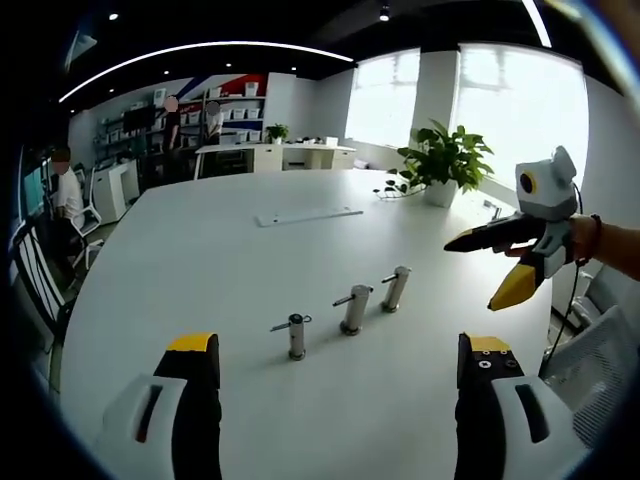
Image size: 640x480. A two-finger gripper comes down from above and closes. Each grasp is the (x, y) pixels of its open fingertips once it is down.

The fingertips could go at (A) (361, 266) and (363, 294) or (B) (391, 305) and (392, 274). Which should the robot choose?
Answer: B

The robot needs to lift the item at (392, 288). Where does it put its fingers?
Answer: [[367, 287], [414, 290]]

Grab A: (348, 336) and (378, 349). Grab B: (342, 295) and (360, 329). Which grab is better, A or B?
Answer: B

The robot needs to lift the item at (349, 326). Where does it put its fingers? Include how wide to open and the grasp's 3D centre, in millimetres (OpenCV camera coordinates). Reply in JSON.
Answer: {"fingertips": [[341, 306], [368, 317]], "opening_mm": 33, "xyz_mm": [23, 76, 228]}

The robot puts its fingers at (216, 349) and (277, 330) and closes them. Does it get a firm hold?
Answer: No

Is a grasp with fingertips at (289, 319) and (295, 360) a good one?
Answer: Yes

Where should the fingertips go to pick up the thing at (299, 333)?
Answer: [[284, 321], [302, 359]]

